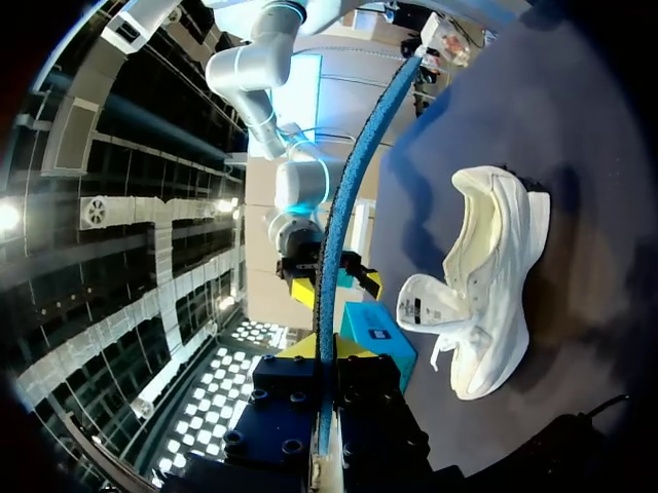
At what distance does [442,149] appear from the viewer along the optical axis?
0.41 metres

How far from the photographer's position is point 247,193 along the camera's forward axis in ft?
7.07

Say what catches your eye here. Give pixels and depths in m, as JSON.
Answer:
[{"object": "insole", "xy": [339, 205], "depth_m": 0.078}]

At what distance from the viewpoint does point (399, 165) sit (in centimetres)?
72.0

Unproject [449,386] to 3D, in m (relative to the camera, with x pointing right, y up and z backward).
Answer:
(0.217, -0.238, -0.284)

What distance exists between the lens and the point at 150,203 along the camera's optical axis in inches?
142.38

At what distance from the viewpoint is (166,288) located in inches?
174.54

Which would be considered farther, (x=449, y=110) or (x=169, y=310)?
(x=169, y=310)

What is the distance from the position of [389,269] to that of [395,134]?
6.400 feet

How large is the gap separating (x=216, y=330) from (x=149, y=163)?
587.5cm

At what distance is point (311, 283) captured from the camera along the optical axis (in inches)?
10.12

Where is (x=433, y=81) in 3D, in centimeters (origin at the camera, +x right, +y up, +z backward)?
(116.2, 186.1, -161.3)

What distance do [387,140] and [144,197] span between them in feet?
15.79

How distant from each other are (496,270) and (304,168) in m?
0.38

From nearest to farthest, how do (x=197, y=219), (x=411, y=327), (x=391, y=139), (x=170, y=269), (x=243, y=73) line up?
(x=411, y=327)
(x=243, y=73)
(x=391, y=139)
(x=170, y=269)
(x=197, y=219)

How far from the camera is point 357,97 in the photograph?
6.206 ft

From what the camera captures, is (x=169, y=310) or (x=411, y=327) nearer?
(x=411, y=327)

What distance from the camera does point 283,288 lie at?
2571mm
